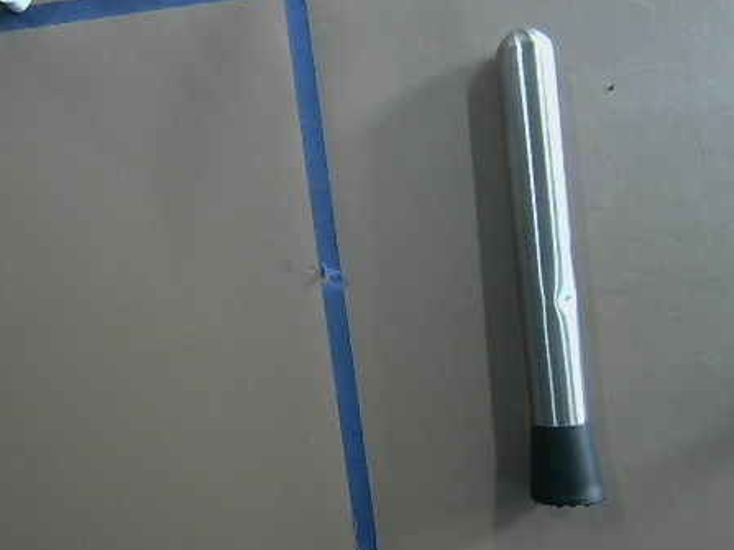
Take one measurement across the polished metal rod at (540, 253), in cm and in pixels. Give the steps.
Real size ≈ 20.7 cm
Edges: (516, 31), (569, 505)
Apparent size = √((569 − 516)² + (505 − 31)²) = 477 px
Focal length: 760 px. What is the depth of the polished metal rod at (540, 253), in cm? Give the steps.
Depth = focal length × real size ÷ apparent size = 760 × 20.7 ÷ 477 = 33.0 cm
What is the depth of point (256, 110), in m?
0.346
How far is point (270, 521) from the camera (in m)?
0.360
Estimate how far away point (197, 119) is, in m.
0.347
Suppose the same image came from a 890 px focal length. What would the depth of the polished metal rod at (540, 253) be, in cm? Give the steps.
Depth = focal length × real size ÷ apparent size = 890 × 20.7 ÷ 477 = 38.6 cm
